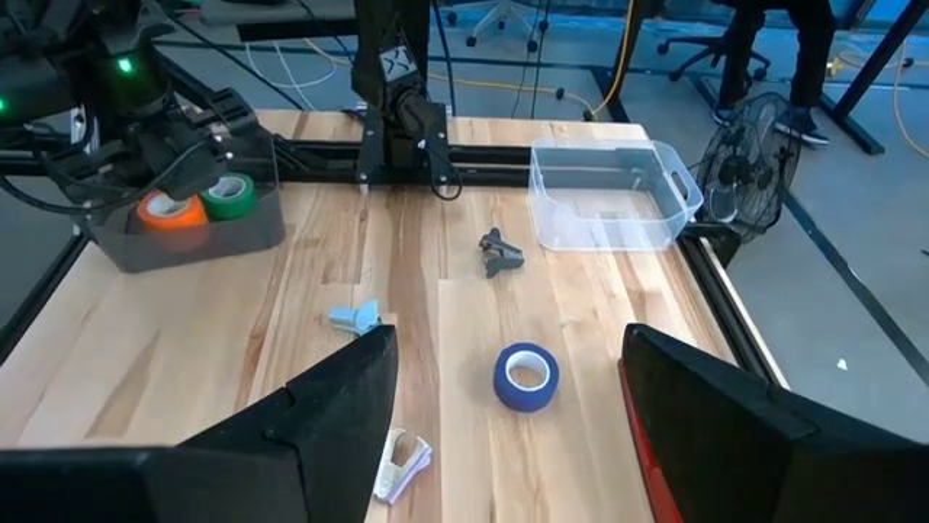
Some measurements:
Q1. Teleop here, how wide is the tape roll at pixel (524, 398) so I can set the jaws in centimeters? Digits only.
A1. 6

